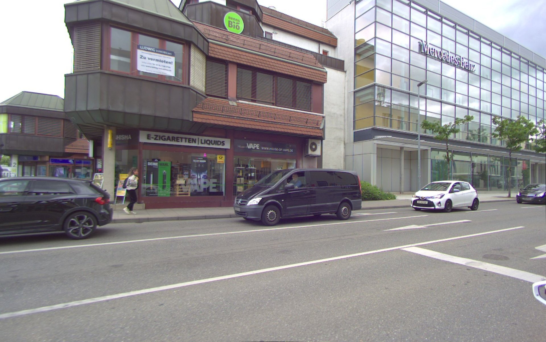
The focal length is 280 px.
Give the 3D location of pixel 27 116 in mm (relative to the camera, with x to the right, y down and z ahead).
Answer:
(-24823, -5395, 28044)

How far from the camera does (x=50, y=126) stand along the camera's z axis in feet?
89.0

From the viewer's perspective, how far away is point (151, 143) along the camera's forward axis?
12148 millimetres

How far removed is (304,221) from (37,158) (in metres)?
30.0

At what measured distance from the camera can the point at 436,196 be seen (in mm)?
13397

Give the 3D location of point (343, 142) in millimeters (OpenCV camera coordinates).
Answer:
(6272, -2688, 25487)

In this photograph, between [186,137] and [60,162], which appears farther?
[60,162]

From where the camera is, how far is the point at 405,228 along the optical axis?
840 centimetres

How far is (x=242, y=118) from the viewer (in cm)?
1302

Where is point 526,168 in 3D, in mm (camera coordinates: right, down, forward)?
(33523, -601, 37336)

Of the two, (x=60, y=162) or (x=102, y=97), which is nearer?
(x=102, y=97)

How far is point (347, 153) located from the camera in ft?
82.4

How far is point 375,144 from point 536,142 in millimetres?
21128

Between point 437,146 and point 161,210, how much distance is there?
1037 inches

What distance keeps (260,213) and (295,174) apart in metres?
2.10

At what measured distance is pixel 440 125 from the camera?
21.0 meters

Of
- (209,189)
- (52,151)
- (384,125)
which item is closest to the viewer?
(209,189)

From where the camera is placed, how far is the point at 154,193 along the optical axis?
12302mm

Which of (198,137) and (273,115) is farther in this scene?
(273,115)

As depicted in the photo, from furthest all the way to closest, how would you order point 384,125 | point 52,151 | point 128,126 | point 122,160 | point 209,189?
point 52,151
point 384,125
point 122,160
point 209,189
point 128,126

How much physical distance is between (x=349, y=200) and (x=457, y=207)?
330 inches

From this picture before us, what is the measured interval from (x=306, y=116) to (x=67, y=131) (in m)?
25.9

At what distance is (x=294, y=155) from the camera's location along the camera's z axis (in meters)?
15.8
